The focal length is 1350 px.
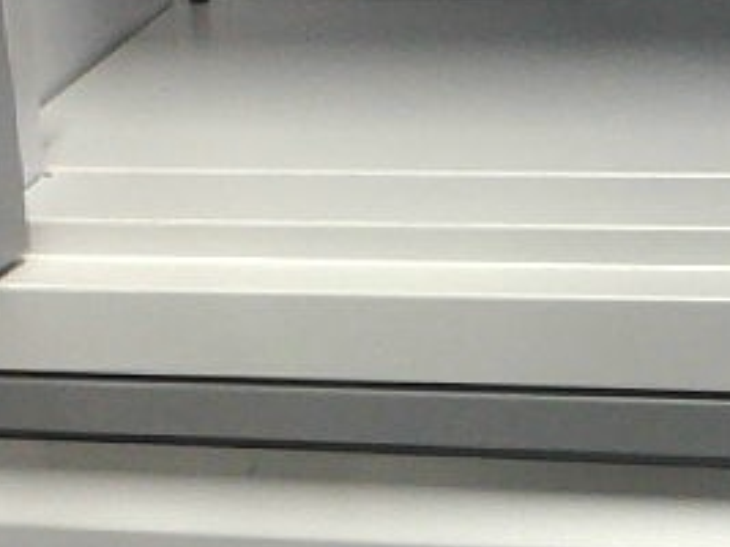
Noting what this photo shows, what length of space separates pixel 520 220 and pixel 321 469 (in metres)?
0.085

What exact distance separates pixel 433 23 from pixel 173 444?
0.356 metres

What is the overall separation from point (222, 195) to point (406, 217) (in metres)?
0.058

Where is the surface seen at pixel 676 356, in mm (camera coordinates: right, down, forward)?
(73, 20, 326)

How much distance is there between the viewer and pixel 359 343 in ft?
1.089

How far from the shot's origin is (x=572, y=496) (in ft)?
1.140

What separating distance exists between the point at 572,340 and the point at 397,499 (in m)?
0.064

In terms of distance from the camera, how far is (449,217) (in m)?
0.366

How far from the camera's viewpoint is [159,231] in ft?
1.180

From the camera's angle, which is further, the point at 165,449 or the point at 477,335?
the point at 165,449

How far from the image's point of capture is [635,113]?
478mm

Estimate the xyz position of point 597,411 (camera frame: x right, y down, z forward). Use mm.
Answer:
(57, 34, 334)

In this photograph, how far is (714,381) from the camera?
12.87 inches

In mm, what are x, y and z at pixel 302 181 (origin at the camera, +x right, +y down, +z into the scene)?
(-19, -27, 400)

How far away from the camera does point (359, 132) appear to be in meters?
0.462

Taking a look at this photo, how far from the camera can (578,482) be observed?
1.142ft

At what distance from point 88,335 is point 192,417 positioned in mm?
35

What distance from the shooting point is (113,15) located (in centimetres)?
61.4

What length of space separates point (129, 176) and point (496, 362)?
0.459 ft
